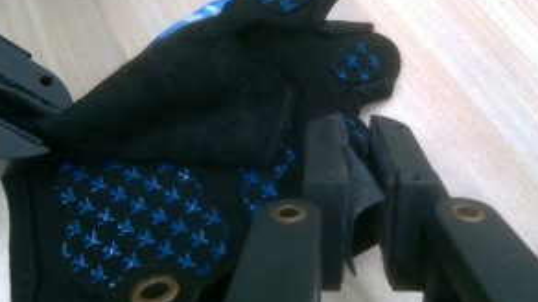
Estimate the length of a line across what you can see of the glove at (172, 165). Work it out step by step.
Actual size ≈ 12.4 cm
Edge pixels: (12, 273), (371, 32)
Apparent size = √((371 - 12)² + (273 - 32)²) = 432 px
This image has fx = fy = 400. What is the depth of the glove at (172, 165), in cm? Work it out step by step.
Depth = focal length × actual size / apparent size = 400 × 12.4 / 432 = 11.5 cm
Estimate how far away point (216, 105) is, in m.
0.116
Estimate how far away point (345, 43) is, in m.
0.130
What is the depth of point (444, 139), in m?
0.128
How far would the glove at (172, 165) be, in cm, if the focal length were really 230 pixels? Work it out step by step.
Depth = focal length × actual size / apparent size = 230 × 12.4 / 432 = 6.6 cm
